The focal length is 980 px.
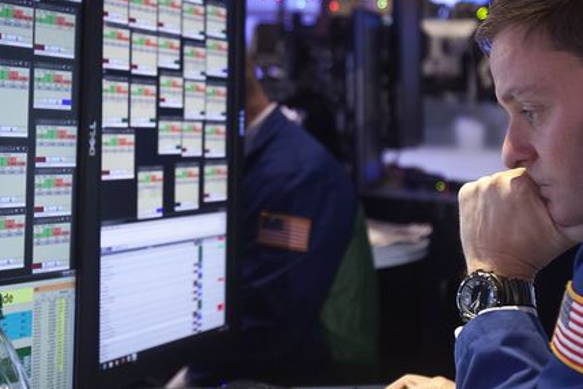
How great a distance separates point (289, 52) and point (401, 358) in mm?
1977

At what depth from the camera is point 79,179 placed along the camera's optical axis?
55.5 inches

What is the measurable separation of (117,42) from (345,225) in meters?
0.98

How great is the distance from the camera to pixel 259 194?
241 centimetres

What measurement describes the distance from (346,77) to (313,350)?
267cm

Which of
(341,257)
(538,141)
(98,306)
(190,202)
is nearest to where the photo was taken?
(538,141)

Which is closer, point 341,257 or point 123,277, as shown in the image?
point 123,277

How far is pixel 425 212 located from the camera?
4.51 metres

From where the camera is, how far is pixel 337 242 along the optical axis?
7.96 ft

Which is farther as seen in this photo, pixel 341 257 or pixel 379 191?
pixel 379 191

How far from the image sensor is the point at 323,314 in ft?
7.95

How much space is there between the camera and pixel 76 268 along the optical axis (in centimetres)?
141

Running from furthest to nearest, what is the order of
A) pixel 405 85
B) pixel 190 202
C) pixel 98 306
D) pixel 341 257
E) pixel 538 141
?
pixel 405 85
pixel 341 257
pixel 190 202
pixel 98 306
pixel 538 141

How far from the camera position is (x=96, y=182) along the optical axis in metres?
1.43

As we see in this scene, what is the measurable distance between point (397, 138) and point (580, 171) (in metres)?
3.29

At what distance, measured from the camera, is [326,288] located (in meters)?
2.40

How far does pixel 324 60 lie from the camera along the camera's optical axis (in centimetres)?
513

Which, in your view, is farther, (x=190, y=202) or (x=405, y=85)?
(x=405, y=85)

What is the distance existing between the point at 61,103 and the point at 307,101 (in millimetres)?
3514

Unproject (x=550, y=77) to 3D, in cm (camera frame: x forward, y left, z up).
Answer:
(111, -30, 13)

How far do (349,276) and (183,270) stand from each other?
81cm

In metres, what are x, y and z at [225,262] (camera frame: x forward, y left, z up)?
(1.83, 0.12, -0.13)

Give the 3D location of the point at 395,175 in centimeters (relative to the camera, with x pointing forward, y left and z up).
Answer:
(521, -56, 10)
